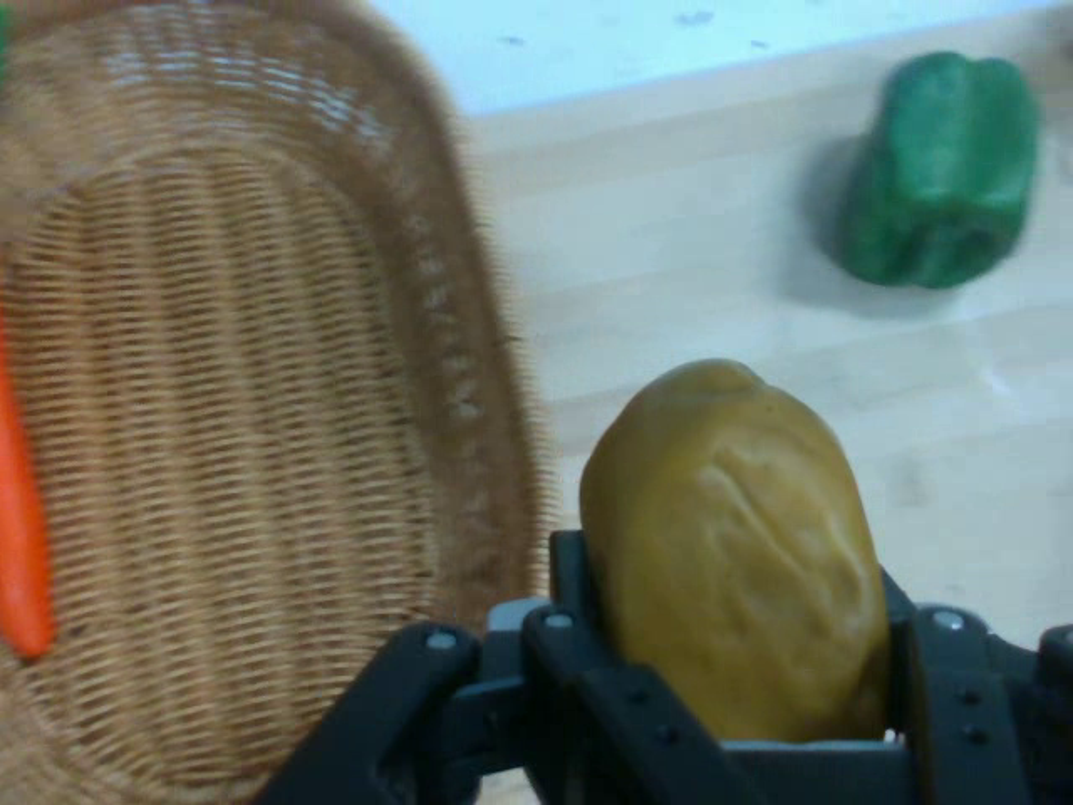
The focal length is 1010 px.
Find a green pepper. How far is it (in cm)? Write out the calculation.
Pixel: (939, 168)
Edge pixels: (923, 288), (957, 54)
Apparent size = √((957 - 923)² + (288 - 54)²) = 236 px
Real size ≈ 9.0 cm
Depth = focal length · real size / apparent size = 1010 · 9.0 / 236 = 38.5 cm
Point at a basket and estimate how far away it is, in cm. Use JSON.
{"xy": [252, 420], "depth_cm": 39.4}
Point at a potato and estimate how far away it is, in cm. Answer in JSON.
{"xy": [738, 539], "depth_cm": 13.9}
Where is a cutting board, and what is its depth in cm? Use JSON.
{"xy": [671, 252], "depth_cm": 42.8}
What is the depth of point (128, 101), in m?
0.409
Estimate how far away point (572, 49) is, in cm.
45.3
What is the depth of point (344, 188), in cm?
41.3
